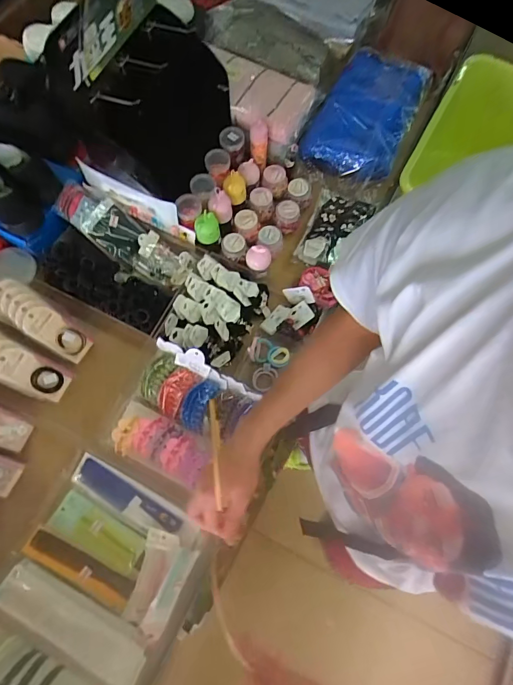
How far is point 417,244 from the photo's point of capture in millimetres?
299

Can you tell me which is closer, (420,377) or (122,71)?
(420,377)

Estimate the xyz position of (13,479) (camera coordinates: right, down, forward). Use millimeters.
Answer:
(-453, 256, 725)

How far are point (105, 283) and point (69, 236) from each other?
132mm

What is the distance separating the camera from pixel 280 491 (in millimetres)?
1389

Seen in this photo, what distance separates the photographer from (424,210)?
0.981 feet

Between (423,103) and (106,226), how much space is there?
2.919ft

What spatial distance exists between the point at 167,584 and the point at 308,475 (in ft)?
2.691

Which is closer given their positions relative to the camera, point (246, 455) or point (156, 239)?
point (246, 455)

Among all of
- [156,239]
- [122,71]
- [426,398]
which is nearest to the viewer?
[426,398]

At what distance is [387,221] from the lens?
0.367 m

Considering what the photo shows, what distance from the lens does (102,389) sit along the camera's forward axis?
843mm

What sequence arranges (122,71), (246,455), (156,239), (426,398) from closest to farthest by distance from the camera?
1. (426,398)
2. (246,455)
3. (122,71)
4. (156,239)

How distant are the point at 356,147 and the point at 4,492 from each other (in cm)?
105.3

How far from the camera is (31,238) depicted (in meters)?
0.783

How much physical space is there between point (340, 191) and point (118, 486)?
0.819 metres

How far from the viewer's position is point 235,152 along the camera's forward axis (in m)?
0.924

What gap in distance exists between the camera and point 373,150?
0.940 m

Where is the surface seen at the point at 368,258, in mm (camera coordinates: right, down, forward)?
(115, -87, 400)

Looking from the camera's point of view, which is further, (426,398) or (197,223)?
(197,223)

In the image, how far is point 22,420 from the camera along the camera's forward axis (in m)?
0.747

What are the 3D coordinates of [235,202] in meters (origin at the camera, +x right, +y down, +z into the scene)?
(-0.047, -0.320, 0.887)

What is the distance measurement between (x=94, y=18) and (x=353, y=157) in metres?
0.584
